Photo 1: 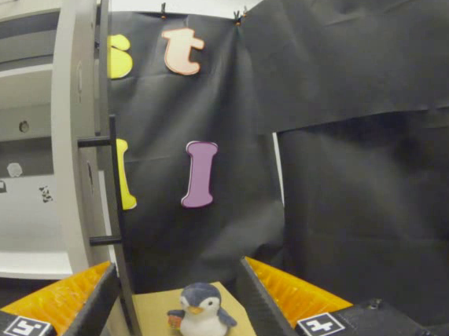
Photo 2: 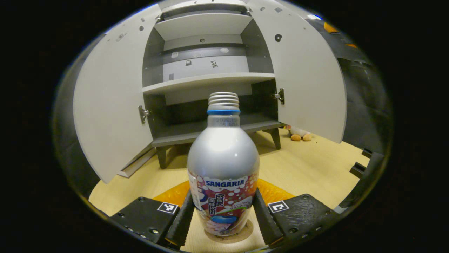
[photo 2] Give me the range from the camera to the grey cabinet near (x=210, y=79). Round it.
About 12 inches.
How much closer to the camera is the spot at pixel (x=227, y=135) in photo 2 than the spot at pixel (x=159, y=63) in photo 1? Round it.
33 inches.
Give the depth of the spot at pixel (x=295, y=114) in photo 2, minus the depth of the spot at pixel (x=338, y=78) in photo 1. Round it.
-16 inches.
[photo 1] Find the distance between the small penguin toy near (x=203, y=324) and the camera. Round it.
About 22 inches.
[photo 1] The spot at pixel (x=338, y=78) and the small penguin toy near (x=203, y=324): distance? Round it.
About 35 inches.
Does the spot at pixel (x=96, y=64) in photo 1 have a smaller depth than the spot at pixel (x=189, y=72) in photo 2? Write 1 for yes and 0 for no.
1
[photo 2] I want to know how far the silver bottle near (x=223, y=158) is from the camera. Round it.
About 3 inches.
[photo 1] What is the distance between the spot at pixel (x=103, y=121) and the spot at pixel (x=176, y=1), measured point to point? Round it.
About 44 inches.
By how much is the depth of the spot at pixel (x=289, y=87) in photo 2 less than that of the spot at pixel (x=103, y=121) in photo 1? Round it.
5 inches.
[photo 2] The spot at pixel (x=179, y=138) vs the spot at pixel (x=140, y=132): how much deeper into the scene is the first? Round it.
About 3 inches.
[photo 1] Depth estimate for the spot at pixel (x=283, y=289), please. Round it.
About 4 inches.
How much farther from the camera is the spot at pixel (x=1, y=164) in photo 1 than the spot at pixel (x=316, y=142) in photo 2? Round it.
4 inches.
